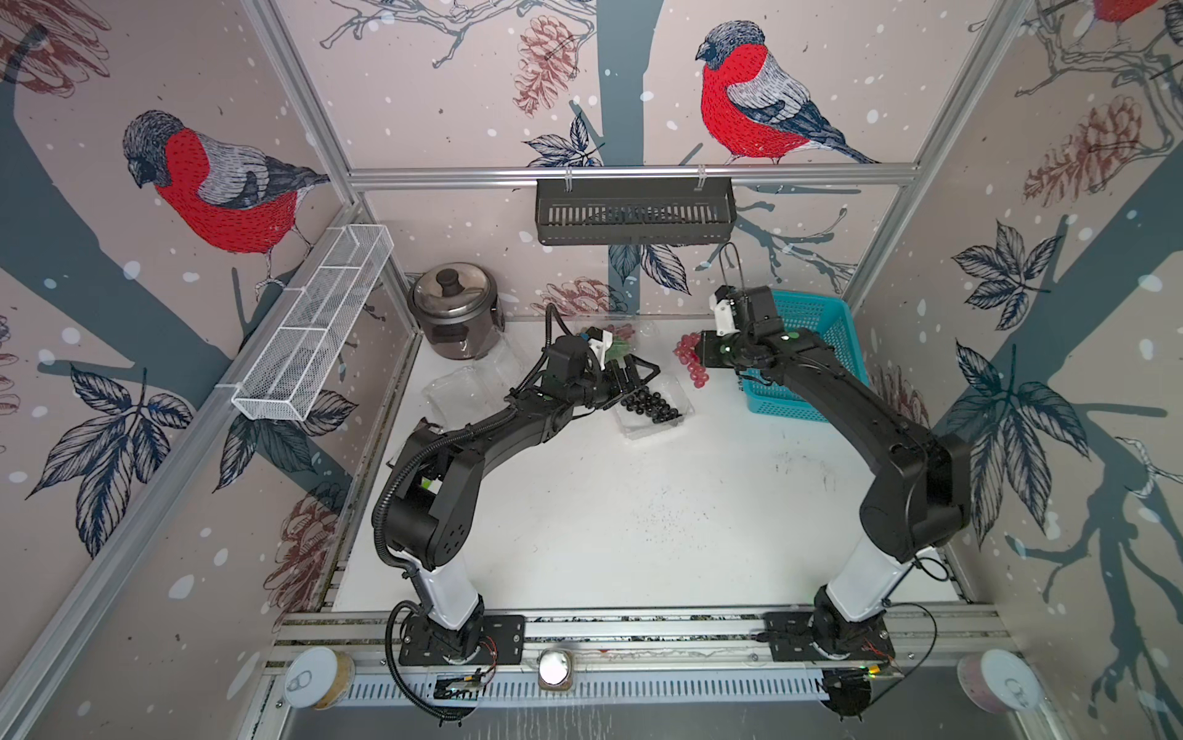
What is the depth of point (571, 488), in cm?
93.2
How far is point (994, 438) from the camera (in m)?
0.756
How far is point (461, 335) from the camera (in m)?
1.033
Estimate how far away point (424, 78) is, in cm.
83.2
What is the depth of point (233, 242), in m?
0.694
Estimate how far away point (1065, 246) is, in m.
0.623
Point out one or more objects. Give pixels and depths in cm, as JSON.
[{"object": "silver rice cooker", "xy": [458, 309], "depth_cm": 101.5}, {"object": "white tape roll", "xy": [995, 681], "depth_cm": 66.5}, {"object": "black hanging wire basket", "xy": [589, 214], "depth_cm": 108.3}, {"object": "white wire mesh shelf", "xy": [281, 377], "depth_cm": 72.1}]
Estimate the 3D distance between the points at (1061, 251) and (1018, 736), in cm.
72.5
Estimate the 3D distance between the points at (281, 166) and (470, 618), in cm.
82.5
